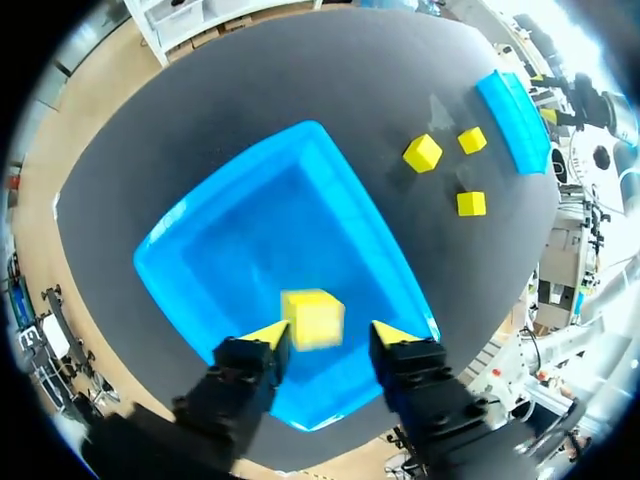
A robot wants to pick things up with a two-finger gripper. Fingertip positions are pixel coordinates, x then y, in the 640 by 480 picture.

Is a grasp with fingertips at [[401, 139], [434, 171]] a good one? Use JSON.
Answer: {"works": true}

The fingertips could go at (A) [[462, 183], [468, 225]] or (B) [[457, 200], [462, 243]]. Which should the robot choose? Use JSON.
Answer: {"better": "A", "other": "finger_hits_object"}

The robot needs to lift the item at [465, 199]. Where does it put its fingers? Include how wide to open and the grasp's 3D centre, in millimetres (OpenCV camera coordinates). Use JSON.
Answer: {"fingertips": [[452, 183], [479, 223]], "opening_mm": 81, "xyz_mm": [192, -55, 246]}

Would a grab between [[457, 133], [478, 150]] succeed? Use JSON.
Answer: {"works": true}

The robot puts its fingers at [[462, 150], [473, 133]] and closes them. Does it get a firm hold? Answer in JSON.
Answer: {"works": true}

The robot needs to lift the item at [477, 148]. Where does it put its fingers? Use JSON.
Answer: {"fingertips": [[465, 120], [474, 165]]}

